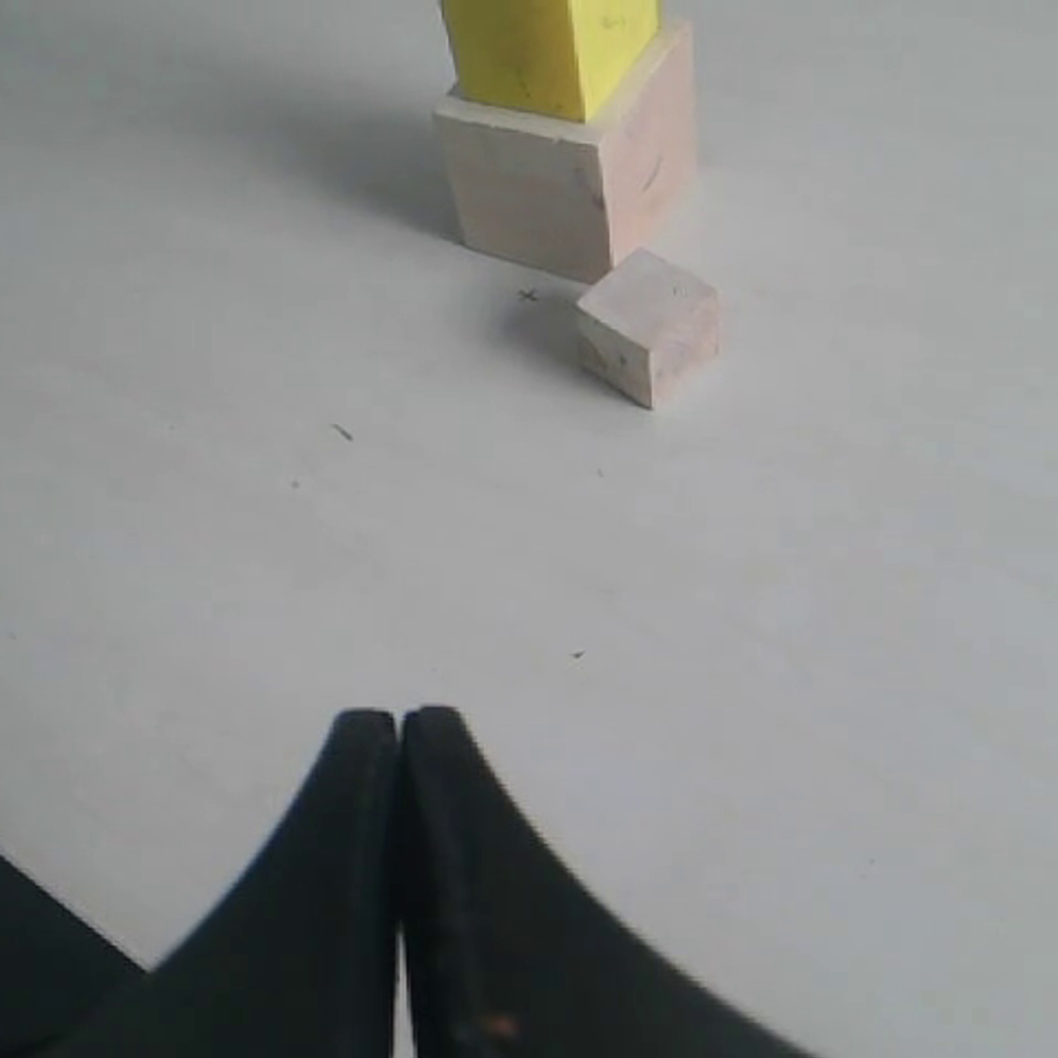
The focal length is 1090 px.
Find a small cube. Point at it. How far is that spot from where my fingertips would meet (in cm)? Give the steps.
Where the fingertips would meet: at (399, 793), depth ≈ 12.0 cm
Small cube: at (648, 323), depth ≈ 41.9 cm
Ahead = object depth - fingertip depth = 41.9 - 12.0 = 29.9 cm
Right of the fingertips ≈ 10.0 cm
Down from the fingertips ≈ -9.7 cm
Distance = sqrt(ahead^2 + right^2 + down^2) = sqrt(29.9^2 + 10.0^2 + (-9.7)^2) = 33.0 cm
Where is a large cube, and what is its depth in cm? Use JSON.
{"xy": [568, 186], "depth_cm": 45.0}
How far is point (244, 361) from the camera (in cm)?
52.4
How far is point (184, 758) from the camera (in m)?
0.414
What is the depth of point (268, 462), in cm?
48.5
